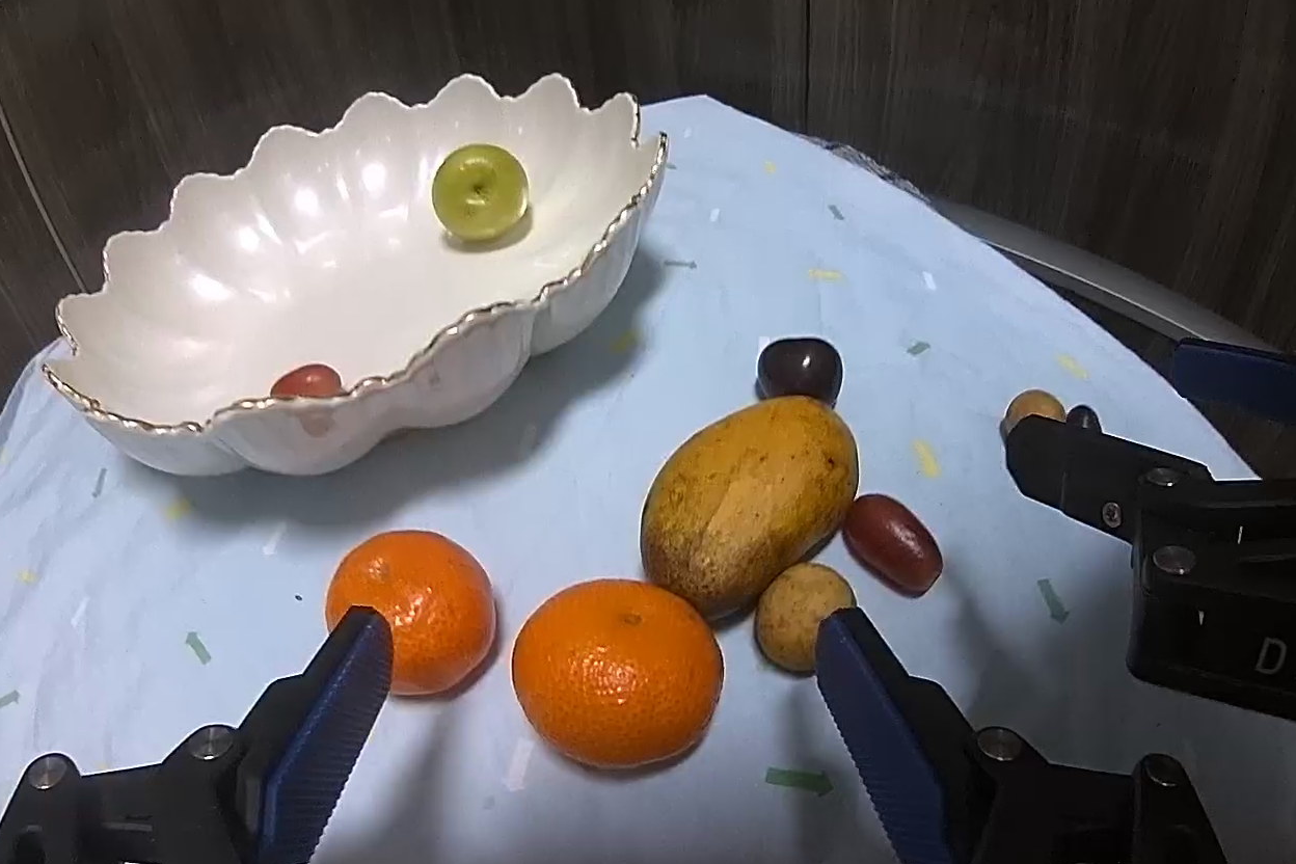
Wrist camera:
Tell me if the large orange mandarin @ (618, 673) is wider than 0.031 m. Answer in JSON. -> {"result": true}
I'd like the distance from the camera to the large orange mandarin @ (618, 673). Use meters. Answer in JSON. -> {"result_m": 0.12}
Depth reading at the green round fruit? Use meters. Answer in JSON. -> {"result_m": 0.28}
